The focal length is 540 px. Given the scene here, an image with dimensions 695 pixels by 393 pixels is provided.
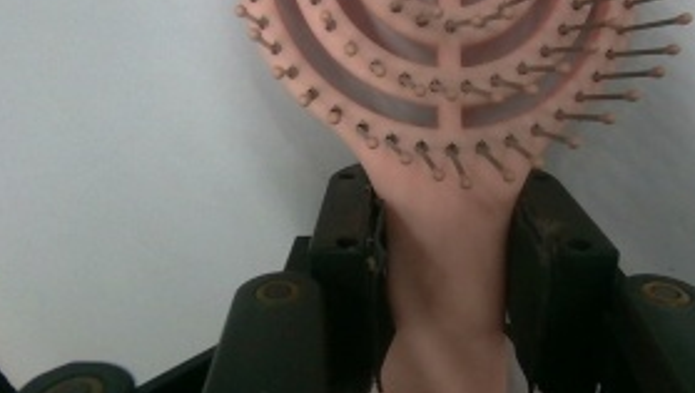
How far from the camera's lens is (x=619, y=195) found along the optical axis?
0.106 m

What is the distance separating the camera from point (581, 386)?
7.5cm

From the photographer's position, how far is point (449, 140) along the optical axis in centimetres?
7.7

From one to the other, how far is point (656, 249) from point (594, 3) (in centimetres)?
5.9

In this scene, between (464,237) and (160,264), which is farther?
(160,264)

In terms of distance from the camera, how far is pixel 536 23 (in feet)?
0.247

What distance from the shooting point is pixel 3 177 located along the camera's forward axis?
0.109m

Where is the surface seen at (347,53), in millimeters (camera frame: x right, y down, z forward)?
(0, -20, 75)

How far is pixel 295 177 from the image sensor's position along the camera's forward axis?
0.107 metres

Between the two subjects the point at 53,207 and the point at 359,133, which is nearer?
the point at 359,133

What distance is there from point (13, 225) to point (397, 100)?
0.270 ft

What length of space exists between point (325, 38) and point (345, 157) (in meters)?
0.034

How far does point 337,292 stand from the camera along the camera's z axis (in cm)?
7.3

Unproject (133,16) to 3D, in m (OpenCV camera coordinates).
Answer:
(-0.039, -0.033, 0.102)

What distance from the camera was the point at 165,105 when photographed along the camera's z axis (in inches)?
4.13

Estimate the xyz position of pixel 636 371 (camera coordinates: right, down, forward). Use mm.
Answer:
(33, 20, 61)

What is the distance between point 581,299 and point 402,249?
27 mm

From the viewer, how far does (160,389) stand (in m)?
0.066

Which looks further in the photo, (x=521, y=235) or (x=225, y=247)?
(x=225, y=247)

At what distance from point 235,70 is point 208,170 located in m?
0.020

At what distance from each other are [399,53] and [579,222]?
0.116 ft
